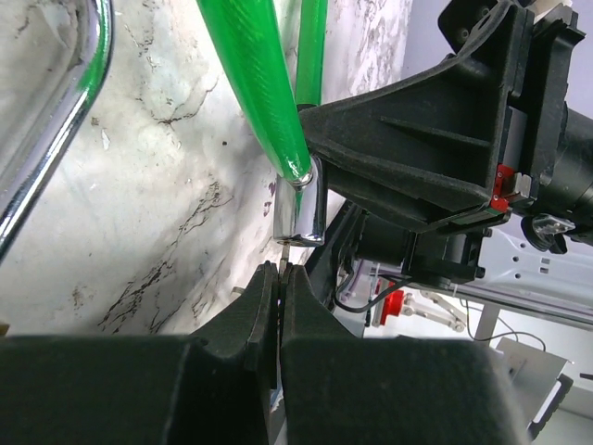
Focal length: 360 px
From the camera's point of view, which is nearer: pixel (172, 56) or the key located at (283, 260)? pixel (172, 56)
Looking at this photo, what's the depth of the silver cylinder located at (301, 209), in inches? ~5.5 inches
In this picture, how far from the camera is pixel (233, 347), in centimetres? ~6.8 centimetres
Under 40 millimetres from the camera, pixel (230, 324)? no
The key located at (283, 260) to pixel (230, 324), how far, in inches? ~2.6 inches
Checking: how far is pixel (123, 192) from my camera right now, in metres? ~0.100 metres
